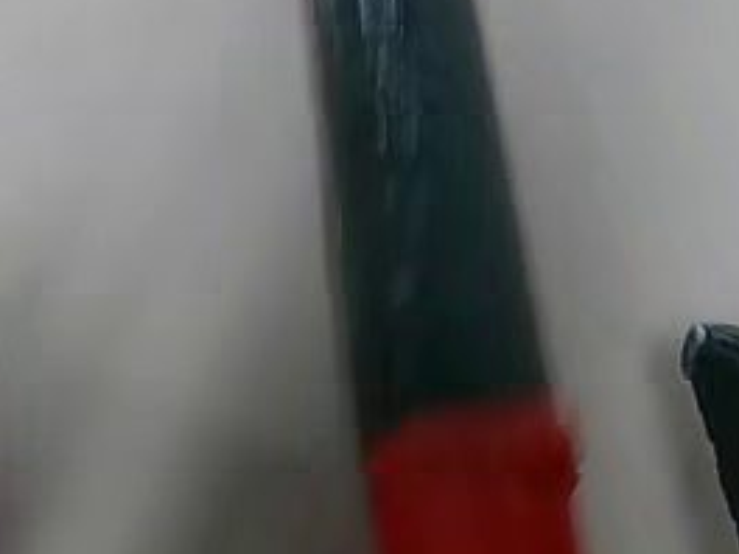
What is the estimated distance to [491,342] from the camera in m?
0.095

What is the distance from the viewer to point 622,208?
120 mm

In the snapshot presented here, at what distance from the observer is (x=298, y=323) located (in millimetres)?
112

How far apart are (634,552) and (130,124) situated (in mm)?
66

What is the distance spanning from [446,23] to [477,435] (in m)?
0.042

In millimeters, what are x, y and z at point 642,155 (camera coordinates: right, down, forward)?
(28, -13, 123)

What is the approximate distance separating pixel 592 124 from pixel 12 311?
0.212 feet

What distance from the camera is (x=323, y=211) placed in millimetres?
118

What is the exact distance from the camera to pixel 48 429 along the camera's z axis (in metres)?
0.102

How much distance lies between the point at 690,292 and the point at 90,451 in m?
0.061

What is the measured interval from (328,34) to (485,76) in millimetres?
16

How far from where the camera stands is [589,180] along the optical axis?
4.77 inches

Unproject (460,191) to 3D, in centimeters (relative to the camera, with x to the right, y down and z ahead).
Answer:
(0.8, -0.8, 10.1)

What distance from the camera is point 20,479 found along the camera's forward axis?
9.9cm

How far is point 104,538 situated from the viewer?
9.8 cm

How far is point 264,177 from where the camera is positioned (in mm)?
119

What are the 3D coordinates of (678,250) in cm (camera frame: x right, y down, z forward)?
(3.1, -0.3, 11.8)
